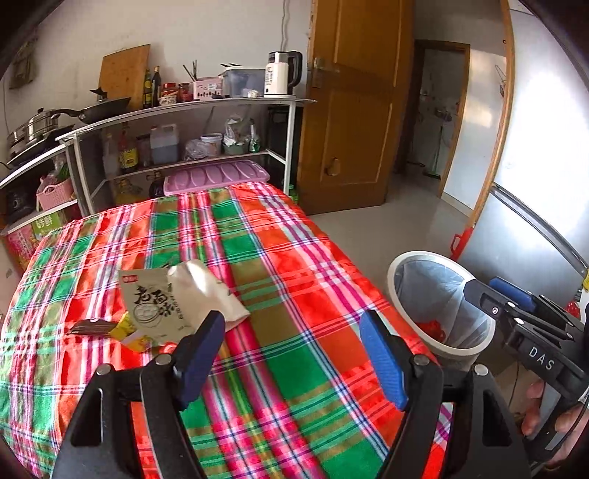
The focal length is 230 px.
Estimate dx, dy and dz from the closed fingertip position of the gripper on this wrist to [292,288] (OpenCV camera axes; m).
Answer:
(0.001, 0.005, 0.129)

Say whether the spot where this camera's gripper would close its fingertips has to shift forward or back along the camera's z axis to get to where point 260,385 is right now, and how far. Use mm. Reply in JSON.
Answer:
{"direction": "forward", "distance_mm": 38}

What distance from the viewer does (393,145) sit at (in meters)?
1.39

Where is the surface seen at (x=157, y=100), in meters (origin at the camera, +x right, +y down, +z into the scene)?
(-0.722, -0.827, 0.851)

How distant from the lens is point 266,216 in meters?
0.38

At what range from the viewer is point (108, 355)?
157 millimetres

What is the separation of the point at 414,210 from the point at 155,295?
2031 millimetres

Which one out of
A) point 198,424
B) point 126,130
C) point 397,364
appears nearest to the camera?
point 397,364

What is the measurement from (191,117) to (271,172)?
61.1cm

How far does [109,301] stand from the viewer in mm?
207

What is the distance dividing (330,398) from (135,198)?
4.475 feet

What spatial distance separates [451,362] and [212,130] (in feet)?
4.82

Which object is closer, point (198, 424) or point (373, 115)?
point (198, 424)

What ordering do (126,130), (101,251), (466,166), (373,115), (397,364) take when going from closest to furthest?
(397,364) < (101,251) < (126,130) < (373,115) < (466,166)

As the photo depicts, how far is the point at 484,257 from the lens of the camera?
0.58 meters

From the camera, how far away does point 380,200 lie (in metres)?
1.67

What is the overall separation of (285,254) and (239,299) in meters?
0.10

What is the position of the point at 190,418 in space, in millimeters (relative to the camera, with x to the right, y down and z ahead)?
(-81, 133, 134)

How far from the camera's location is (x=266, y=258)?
29.7cm

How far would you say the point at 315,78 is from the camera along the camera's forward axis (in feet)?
2.99

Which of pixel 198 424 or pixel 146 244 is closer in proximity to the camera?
pixel 198 424

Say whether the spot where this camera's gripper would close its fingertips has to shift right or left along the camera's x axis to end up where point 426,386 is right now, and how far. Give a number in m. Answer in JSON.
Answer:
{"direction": "right", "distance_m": 0.044}

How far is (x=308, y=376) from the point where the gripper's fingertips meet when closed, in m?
0.09

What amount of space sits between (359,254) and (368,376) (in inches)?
42.04

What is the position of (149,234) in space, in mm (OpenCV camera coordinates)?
(-232, -32, 319)

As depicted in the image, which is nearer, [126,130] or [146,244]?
[146,244]

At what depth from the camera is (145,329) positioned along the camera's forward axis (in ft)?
0.50
